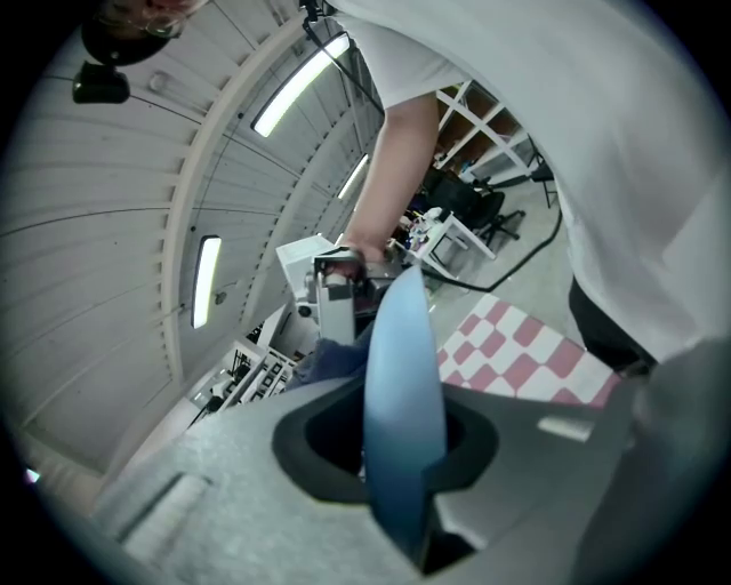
[request] which of the spot at pixel 323,145 and the spot at pixel 324,178 does the camera see from farther away
[reply] The spot at pixel 324,178
[request] Camera distance of the spot at pixel 248,374?
[reply] ~7.1 feet
[request] Estimate how far from the lens the spot at pixel 491,329 is.
[reply] ~1.7 feet
[request] depth from camera for the spot at pixel 378,229
[reply] ~0.8 feet
[request] Work out how far the spot at pixel 444,253 is from the camera's viewpoint.
[reply] ~10.2 feet
